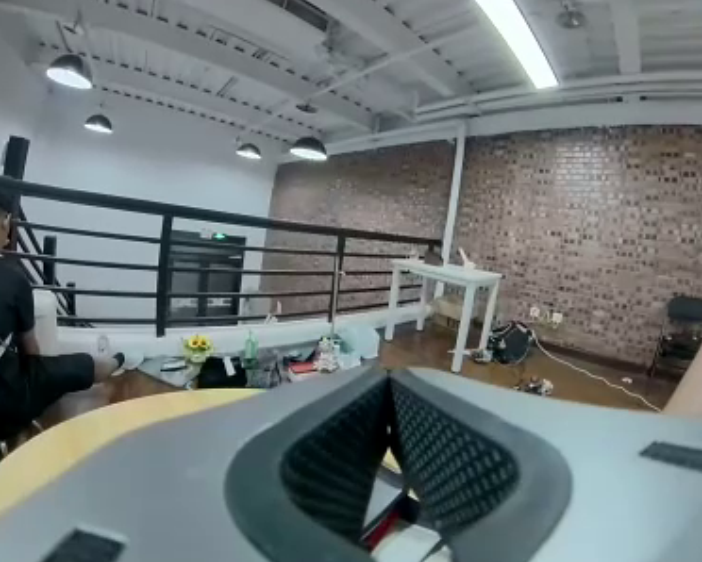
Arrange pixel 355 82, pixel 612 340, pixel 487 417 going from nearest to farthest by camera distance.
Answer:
pixel 487 417
pixel 612 340
pixel 355 82

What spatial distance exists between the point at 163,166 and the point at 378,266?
496.7 centimetres

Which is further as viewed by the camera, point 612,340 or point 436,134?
point 436,134

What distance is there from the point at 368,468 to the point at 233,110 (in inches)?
259.94

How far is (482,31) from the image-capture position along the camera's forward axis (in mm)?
2338

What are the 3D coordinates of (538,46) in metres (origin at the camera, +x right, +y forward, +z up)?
(1.646, 1.652, 2.051)

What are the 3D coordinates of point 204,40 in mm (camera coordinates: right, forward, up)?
(-2231, 3003, 3251)

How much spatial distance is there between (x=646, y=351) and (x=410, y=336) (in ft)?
10.955

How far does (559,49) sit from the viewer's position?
2.211m

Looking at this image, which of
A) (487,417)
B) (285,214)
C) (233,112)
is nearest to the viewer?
(487,417)

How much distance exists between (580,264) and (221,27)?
577.2cm

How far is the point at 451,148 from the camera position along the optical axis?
4.345 metres

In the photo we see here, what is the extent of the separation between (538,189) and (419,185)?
212.3 centimetres

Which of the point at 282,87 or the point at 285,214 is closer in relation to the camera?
the point at 282,87

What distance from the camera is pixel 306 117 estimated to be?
5683mm

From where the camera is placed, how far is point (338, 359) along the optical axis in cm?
308.7

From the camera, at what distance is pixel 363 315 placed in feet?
11.675

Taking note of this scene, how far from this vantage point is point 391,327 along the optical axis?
12.383ft

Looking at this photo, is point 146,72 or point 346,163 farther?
point 346,163

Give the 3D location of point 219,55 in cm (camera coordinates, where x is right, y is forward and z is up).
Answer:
(-203.6, 321.3, 312.7)

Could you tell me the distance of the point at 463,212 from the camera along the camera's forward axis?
14.441 ft

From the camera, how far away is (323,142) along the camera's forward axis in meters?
6.441

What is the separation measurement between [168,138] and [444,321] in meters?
6.411
